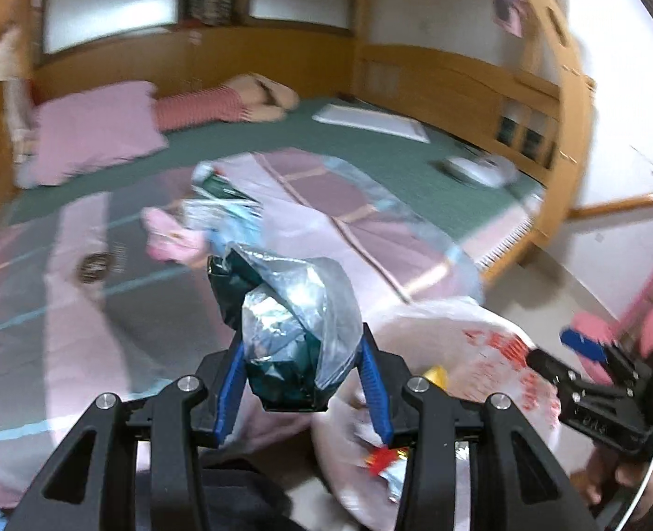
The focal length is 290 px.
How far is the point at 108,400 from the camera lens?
0.189 ft

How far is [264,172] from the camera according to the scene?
682mm

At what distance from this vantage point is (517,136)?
0.990 metres

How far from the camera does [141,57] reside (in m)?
0.884

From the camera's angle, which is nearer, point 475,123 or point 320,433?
point 320,433

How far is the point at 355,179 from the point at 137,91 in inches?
36.46

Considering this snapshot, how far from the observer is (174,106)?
2.981ft

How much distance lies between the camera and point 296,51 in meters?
1.336

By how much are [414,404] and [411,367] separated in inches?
13.75

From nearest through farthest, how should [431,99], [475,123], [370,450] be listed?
1. [370,450]
2. [475,123]
3. [431,99]

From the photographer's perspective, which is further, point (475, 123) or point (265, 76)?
point (265, 76)

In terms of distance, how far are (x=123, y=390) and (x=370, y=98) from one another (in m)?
1.922

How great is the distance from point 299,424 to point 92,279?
1.287 feet

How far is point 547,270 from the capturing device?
112.7 centimetres

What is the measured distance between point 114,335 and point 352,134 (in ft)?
3.390

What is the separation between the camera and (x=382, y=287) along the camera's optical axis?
0.429m

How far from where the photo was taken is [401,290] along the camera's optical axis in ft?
1.408

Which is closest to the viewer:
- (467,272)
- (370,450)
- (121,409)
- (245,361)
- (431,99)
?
(121,409)

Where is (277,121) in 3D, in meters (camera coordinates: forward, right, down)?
(1.087, -0.198, -0.609)

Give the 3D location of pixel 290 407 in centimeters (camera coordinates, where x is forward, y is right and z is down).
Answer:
(10.6, -1.4, 5.8)

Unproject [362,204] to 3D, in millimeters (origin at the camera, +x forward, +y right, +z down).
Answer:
(604, 77, -131)

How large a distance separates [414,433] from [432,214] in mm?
626

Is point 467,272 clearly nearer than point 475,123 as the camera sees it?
Yes
